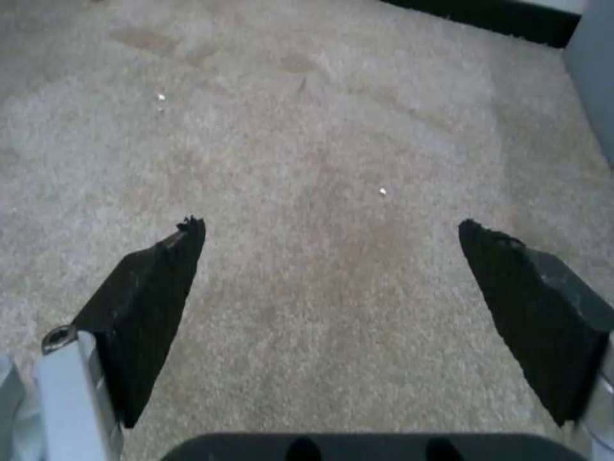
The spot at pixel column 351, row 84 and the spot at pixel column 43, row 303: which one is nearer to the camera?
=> The spot at pixel column 43, row 303.
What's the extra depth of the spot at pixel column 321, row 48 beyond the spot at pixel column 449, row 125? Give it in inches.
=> About 4.0 in.
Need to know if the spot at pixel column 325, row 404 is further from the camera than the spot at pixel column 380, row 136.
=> No.
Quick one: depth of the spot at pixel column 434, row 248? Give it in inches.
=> About 11.0 in.
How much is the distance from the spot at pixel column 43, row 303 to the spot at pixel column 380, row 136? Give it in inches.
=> About 13.3 in.
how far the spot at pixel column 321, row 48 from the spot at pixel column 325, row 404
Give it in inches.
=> About 17.1 in.
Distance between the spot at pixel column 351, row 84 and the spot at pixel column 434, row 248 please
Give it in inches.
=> About 9.5 in.
